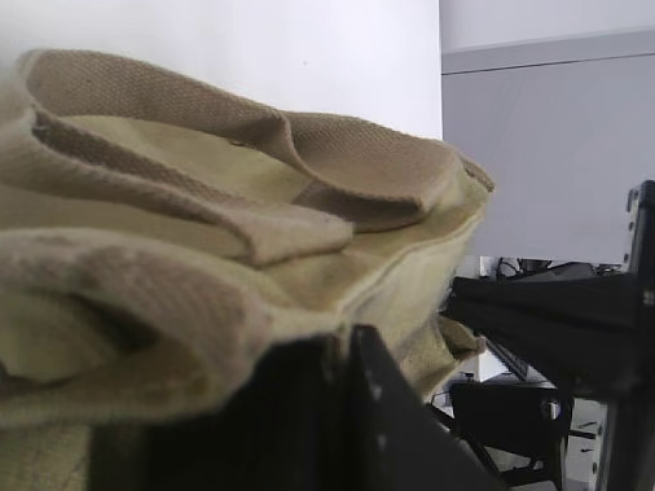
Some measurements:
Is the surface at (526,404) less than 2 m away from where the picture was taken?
Yep.
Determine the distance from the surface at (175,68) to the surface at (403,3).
Around 294 mm.
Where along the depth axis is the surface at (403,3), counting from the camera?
Around 556 mm.
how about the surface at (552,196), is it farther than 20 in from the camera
Yep.
